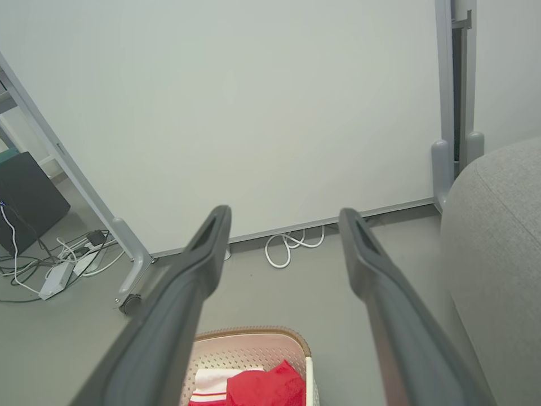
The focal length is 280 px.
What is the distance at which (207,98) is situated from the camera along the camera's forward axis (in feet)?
2.143

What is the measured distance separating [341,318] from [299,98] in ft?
1.672

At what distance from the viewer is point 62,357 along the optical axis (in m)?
0.819

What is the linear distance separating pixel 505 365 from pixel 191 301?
0.358m

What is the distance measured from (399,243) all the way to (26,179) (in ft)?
7.268

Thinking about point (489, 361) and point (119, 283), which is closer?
point (489, 361)

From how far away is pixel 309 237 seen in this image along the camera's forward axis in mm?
880

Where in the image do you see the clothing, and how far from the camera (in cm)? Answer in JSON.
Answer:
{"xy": [264, 385], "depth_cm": 43.9}

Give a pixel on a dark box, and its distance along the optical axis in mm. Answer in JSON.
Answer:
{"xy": [8, 203], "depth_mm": 1626}

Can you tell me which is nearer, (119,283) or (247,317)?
(247,317)

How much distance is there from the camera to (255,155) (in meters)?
0.719

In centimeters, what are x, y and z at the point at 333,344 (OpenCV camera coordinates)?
(13.2, 29.8, 57.3)

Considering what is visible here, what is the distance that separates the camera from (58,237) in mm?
1698

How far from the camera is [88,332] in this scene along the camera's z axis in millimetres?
873

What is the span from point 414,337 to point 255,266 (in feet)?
2.697

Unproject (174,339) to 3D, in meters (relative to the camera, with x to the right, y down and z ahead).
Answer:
(-0.022, 0.031, 0.064)

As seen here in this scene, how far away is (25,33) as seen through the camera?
0.626 meters

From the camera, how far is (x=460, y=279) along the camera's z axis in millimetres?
376

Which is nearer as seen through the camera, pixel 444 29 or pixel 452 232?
pixel 452 232
